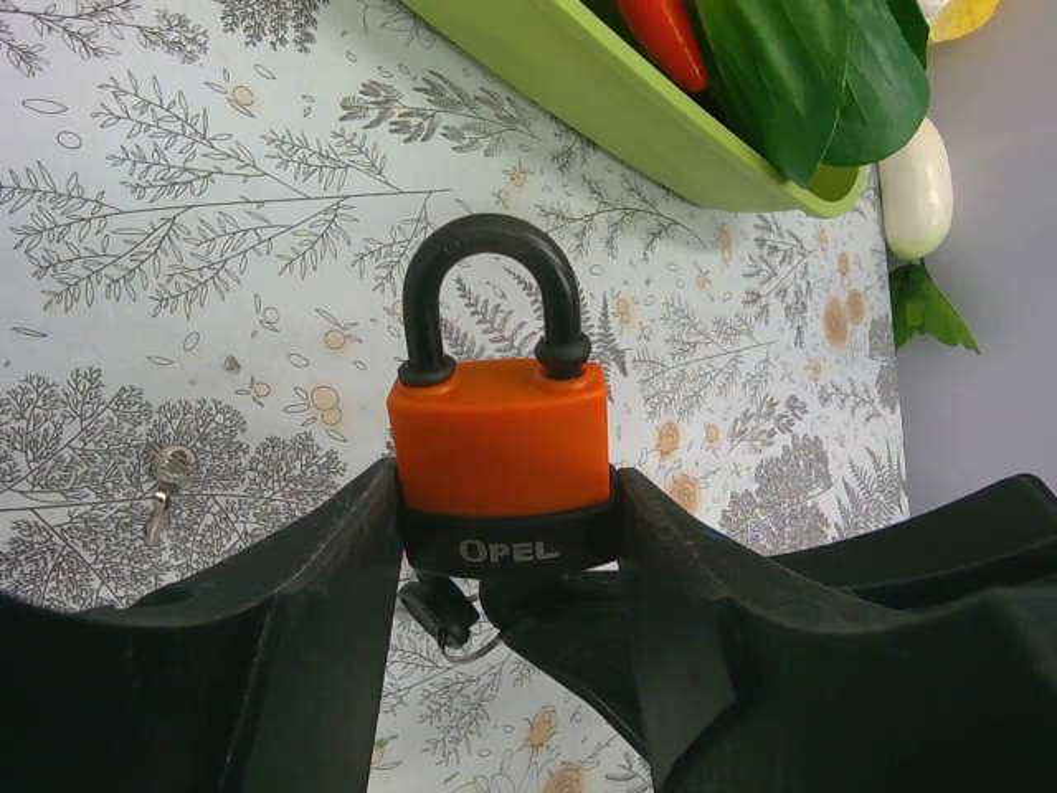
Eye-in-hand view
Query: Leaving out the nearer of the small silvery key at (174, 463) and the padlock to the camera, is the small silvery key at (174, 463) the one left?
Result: Yes.
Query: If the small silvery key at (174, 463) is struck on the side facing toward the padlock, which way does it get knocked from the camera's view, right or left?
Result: Left.
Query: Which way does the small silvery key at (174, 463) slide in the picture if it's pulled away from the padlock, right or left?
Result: Left.
